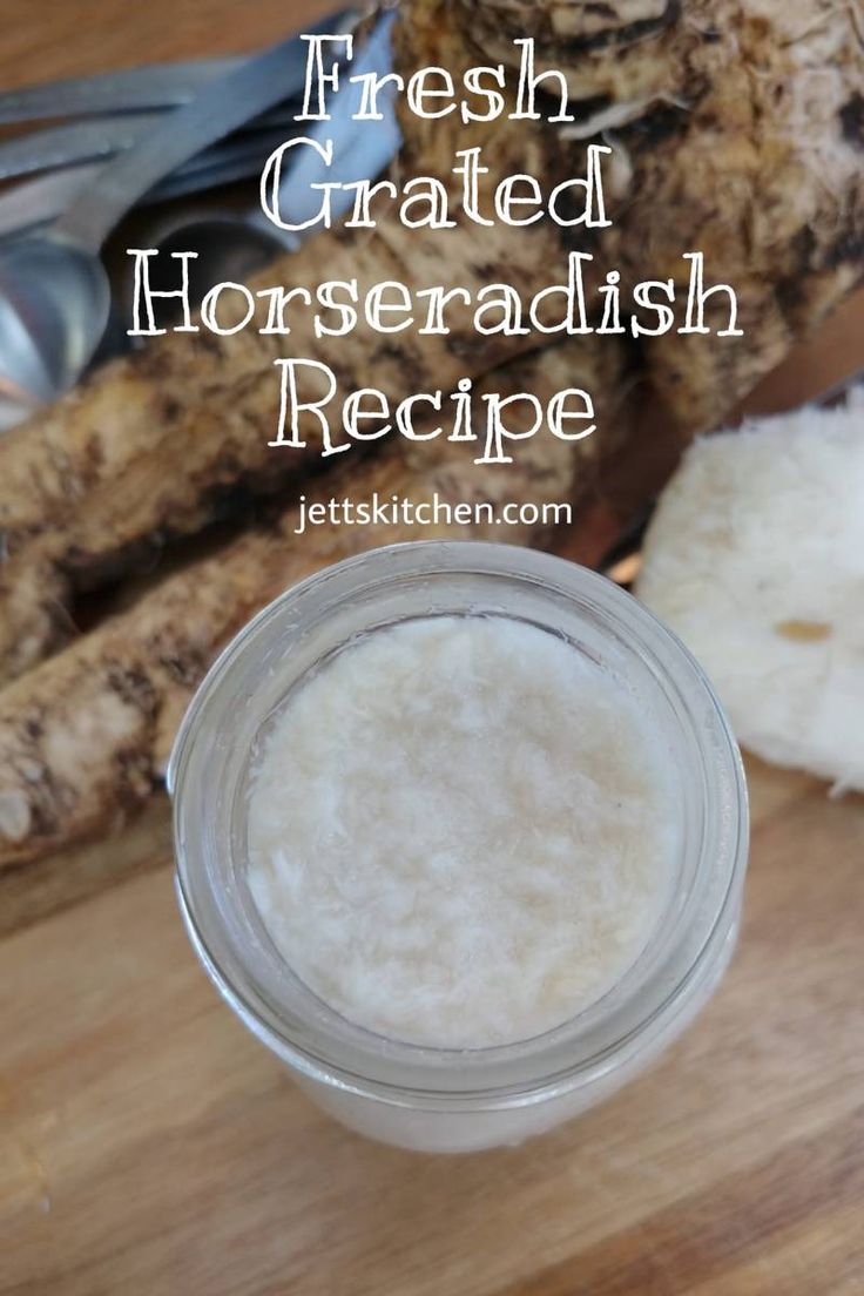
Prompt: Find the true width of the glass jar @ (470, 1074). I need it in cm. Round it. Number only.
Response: 8

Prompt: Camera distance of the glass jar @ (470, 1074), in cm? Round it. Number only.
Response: 24

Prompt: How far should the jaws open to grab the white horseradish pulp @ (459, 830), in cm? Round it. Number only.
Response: 6

